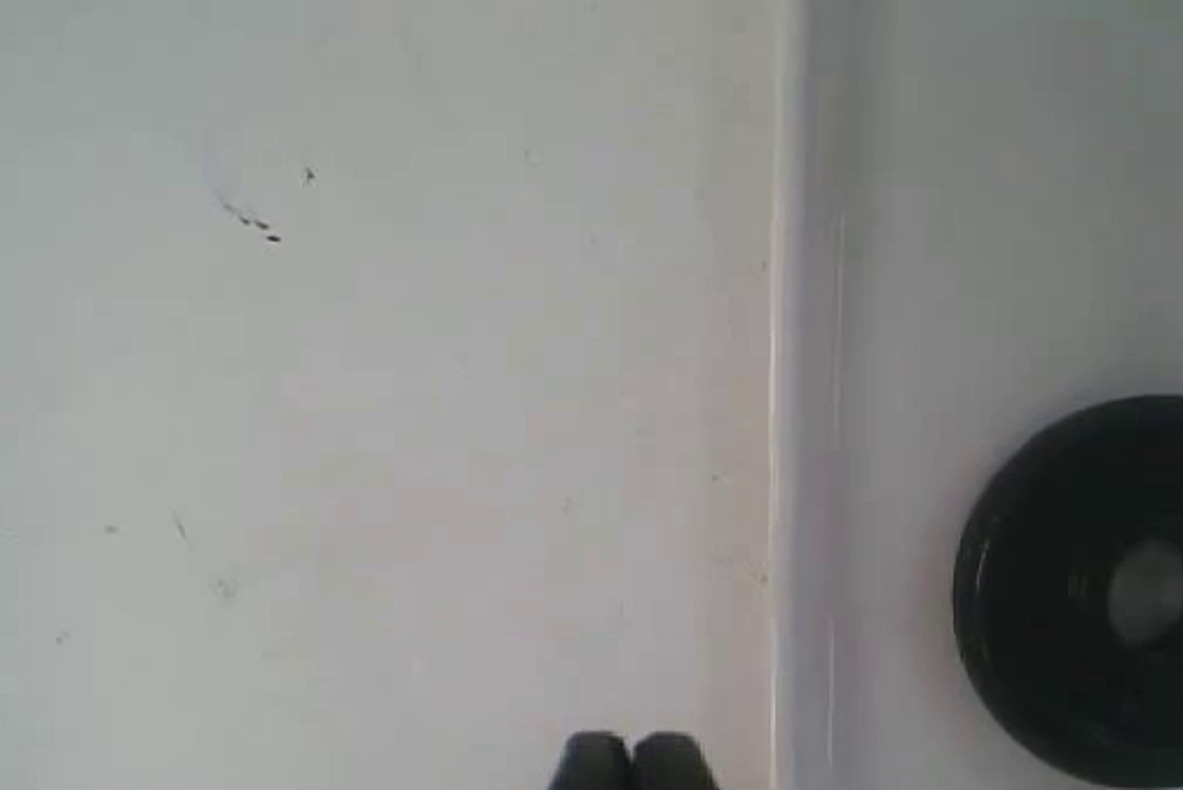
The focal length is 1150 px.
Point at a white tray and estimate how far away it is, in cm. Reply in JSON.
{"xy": [809, 470], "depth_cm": 27.2}
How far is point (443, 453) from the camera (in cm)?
26.5
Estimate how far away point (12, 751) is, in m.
0.26
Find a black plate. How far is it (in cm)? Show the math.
Position in the image: (1156, 589)
Endpoints: (1152, 397), (1152, 786)
Size in pixels = 786 − 397 = 389 px
Physical size ≈ 8.9 cm
Distance from the camera = focal length × physical size ÷ size in pixels = 1150 × 8.9 ÷ 389 = 26.3 cm
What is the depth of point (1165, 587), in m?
0.27
